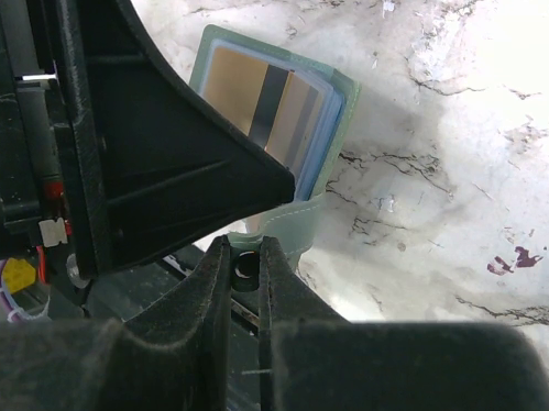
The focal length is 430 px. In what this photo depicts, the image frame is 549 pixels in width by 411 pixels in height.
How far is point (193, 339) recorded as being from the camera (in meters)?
0.069

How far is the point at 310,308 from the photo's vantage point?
0.087 metres

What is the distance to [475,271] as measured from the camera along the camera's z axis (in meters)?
0.204

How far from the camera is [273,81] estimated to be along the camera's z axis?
22.8cm

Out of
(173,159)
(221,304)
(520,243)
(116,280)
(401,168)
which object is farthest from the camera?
(116,280)

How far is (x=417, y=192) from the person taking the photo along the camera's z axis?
212mm

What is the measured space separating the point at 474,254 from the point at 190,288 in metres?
0.153

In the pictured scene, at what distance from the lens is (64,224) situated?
5.20 inches

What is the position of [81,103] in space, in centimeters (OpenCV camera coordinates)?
(-4.8, -2.5, 10.5)

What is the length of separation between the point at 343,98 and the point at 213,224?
0.078m

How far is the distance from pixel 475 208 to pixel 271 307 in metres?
0.147

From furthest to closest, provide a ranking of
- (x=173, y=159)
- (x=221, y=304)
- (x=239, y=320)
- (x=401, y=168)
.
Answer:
(x=239, y=320) > (x=401, y=168) > (x=173, y=159) > (x=221, y=304)

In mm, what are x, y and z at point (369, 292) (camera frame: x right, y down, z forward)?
(51, 47, 234)

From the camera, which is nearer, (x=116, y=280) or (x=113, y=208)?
(x=113, y=208)

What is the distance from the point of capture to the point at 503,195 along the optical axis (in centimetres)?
19.3

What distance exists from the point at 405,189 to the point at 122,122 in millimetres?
142

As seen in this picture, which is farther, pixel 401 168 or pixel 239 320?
pixel 239 320

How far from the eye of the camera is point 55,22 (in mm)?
103

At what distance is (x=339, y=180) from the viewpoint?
0.232m

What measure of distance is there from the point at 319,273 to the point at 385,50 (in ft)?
0.408

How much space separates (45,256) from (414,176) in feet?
1.066

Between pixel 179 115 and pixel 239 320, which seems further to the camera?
pixel 239 320

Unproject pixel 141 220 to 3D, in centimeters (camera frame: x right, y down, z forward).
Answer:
(-4.3, 0.5, 14.0)
